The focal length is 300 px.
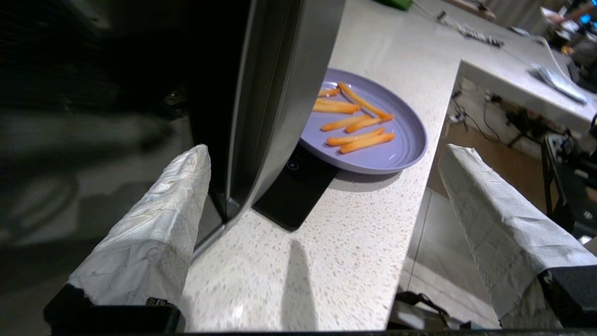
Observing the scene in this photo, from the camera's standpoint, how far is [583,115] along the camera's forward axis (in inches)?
23.35

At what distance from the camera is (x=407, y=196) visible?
0.343 metres

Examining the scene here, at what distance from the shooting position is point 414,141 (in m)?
0.392

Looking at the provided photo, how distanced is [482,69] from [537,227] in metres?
0.707

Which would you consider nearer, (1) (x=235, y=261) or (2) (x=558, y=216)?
(1) (x=235, y=261)

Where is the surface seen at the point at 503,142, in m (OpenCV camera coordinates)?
(1.295, -0.185, 1.936)

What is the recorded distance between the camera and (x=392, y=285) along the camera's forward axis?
0.260 metres

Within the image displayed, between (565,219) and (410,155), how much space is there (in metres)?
0.291

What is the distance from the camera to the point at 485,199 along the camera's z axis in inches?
3.61

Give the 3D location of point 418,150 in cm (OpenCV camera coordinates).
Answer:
(14.4, -2.5, 37.2)

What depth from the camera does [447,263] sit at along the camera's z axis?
1.265 metres

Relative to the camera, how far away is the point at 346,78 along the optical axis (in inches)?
17.38

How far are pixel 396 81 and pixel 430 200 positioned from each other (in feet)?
3.652

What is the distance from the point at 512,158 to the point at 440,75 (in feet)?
5.278

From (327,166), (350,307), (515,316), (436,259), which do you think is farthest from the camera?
(436,259)

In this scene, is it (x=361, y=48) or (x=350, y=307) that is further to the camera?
(x=361, y=48)

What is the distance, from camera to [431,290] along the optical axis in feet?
3.790

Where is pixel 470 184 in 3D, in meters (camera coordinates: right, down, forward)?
(0.056, 0.004, 0.100)

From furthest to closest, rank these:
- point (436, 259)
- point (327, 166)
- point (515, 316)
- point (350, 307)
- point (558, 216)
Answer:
1. point (436, 259)
2. point (558, 216)
3. point (327, 166)
4. point (350, 307)
5. point (515, 316)

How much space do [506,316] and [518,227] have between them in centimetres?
2.4

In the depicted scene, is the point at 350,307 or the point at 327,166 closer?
the point at 350,307

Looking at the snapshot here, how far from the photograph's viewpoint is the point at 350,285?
0.249m

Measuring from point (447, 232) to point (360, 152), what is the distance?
122.1 centimetres
